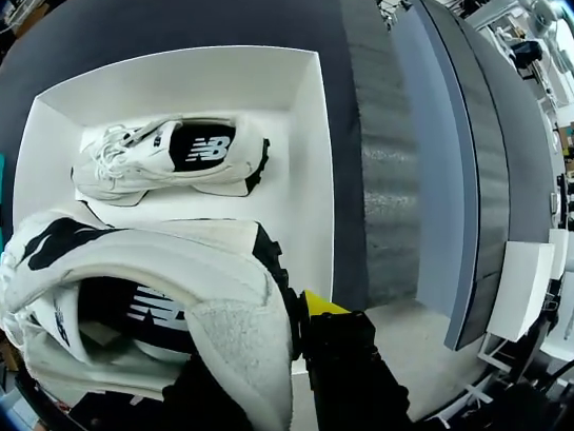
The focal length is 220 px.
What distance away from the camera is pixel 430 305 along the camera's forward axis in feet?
1.850

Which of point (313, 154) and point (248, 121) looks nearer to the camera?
point (248, 121)

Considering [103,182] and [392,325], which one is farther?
[392,325]

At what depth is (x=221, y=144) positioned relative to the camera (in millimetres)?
251

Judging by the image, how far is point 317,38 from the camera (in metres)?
0.319

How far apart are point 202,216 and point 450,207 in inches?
24.45

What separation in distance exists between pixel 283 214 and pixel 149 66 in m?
0.252

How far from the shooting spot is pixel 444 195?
0.529m

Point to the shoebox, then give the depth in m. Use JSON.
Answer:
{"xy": [310, 159], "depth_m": 0.216}

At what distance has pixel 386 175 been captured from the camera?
0.341 metres

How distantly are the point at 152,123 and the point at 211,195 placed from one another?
129 millimetres

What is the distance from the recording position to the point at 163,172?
190mm

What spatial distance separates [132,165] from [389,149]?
0.373 meters

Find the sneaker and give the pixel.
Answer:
[163,297]

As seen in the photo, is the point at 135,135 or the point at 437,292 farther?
the point at 437,292

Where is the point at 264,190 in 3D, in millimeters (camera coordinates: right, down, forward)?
(-30, -34, 301)

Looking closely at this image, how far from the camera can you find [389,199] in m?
0.342

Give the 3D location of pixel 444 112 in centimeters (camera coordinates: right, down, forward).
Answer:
(47.2, -30.1, 48.6)

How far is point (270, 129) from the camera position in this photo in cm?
30.2
